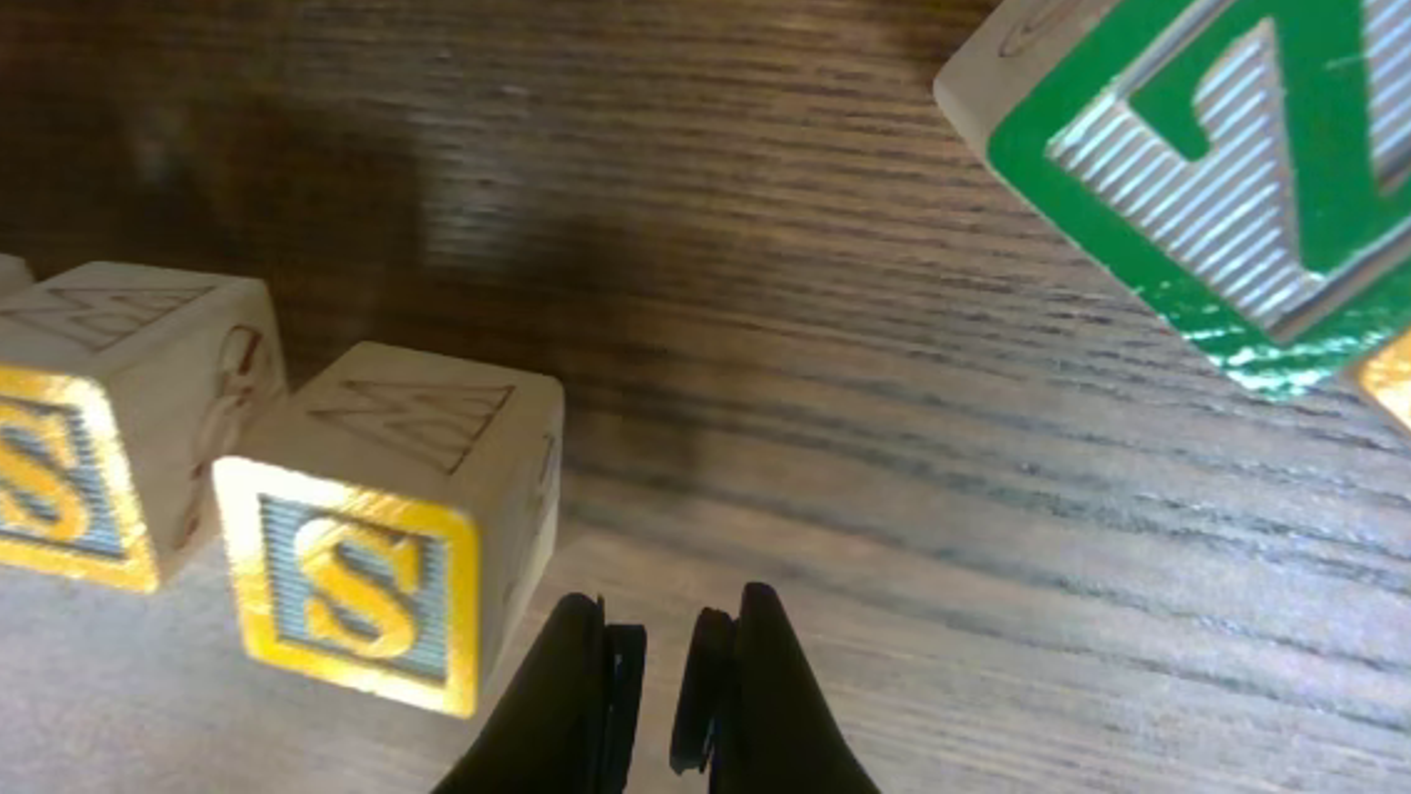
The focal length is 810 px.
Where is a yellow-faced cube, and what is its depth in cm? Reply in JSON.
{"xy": [386, 484], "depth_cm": 8.4}
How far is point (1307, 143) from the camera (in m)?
0.051
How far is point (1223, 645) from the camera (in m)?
0.101
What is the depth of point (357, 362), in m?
0.106
